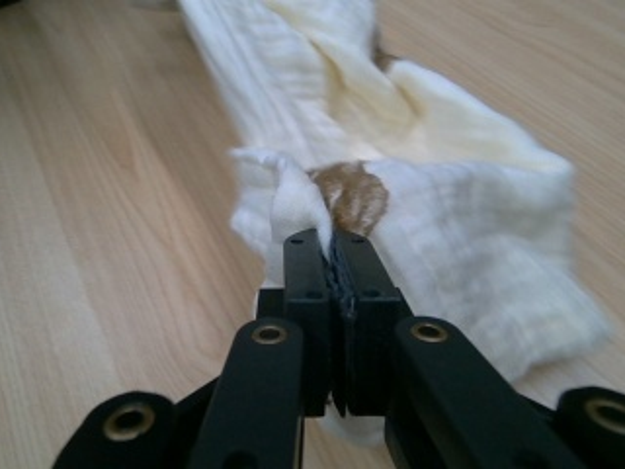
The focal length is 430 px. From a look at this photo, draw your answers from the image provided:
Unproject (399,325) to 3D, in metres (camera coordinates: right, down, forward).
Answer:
(0.014, 0.015, 0.071)

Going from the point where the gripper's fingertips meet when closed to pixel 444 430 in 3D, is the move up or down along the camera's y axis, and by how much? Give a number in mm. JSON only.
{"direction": "down", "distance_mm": 18}

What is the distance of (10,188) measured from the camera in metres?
0.198

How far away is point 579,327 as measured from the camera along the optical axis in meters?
0.124

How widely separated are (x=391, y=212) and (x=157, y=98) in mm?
172

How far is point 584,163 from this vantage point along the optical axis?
0.191 m

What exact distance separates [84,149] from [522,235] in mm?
201

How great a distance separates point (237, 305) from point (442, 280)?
8.4cm

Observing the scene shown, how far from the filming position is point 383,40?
24.3 cm

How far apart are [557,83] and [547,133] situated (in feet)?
0.122

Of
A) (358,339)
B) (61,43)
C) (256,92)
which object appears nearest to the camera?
(358,339)

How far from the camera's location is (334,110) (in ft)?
0.565

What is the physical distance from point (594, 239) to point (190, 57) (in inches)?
8.78

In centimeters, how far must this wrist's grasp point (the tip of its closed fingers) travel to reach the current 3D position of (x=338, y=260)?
2.3

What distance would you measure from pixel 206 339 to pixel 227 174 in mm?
78

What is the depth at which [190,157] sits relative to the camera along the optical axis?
0.203 meters

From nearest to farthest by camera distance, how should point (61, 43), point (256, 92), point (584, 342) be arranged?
point (584, 342) → point (256, 92) → point (61, 43)

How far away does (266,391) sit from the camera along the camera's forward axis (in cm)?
5.6

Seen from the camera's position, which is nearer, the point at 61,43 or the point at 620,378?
the point at 620,378

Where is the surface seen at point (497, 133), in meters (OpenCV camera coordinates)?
(0.060, -0.033, 0.142)

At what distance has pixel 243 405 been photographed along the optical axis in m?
0.054

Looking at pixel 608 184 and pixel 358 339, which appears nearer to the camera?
pixel 358 339

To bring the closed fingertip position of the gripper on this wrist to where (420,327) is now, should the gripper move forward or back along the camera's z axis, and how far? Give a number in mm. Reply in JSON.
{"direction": "back", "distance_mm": 42}

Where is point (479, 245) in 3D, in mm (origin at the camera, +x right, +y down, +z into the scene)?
(46, 3, 120)

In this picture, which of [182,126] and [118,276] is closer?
[118,276]

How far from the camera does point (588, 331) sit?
0.128 metres

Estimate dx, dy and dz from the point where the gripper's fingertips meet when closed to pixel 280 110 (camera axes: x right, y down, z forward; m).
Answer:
(-0.014, -0.052, 0.041)
